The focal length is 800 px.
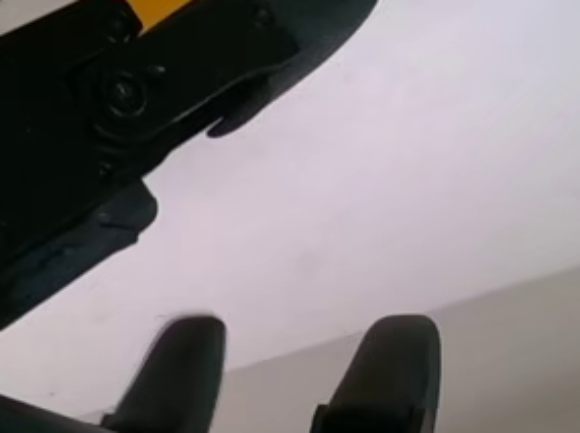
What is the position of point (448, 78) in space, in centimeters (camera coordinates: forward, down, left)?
(42.3, -7.0, -8.0)

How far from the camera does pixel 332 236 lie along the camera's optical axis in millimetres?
557

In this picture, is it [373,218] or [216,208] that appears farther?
[373,218]

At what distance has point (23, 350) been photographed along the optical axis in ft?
1.717

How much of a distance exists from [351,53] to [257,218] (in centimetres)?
14.6

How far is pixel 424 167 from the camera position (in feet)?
1.689

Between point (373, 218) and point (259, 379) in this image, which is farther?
point (259, 379)

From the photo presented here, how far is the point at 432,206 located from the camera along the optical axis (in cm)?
58.1

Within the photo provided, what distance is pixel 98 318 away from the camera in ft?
1.728

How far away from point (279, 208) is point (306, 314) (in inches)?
8.51

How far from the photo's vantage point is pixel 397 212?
56.4cm

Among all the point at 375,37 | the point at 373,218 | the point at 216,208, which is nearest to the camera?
the point at 375,37

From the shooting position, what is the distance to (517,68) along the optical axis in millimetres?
443

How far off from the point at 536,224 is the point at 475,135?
0.820ft

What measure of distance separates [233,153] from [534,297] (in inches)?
29.00

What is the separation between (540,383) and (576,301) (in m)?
0.119

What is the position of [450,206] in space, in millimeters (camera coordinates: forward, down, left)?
(596, -6, -116)

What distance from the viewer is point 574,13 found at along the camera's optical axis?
415 millimetres

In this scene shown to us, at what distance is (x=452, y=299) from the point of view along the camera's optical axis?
2.699 ft

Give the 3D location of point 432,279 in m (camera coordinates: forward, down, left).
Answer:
(0.741, 0.059, -0.129)

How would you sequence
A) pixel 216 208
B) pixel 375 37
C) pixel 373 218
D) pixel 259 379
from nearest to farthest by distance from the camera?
pixel 375 37
pixel 216 208
pixel 373 218
pixel 259 379

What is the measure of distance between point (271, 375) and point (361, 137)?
51.4cm

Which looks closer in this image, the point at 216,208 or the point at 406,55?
the point at 406,55
